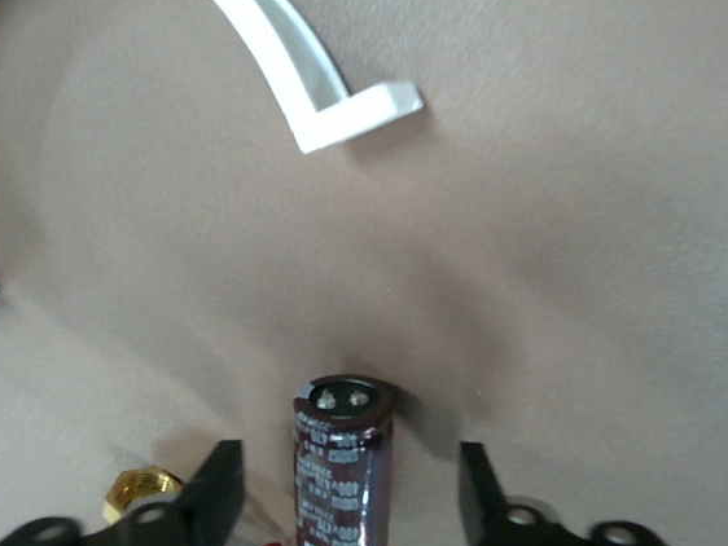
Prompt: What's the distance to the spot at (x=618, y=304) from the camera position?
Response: The range from the camera to the spot at (x=618, y=304) is 5.2in.

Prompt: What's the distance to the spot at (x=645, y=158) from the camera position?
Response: The range from the camera to the spot at (x=645, y=158) is 4.8in.

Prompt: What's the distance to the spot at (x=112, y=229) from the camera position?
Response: The range from the camera to the spot at (x=112, y=229) is 6.8in.

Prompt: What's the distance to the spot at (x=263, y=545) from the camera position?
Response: The range from the camera to the spot at (x=263, y=545) is 7.7in.

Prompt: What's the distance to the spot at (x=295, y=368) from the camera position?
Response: The range from the camera to the spot at (x=295, y=368) is 6.6in.

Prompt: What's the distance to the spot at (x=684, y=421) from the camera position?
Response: The range from the camera to the spot at (x=684, y=421) is 5.4in.

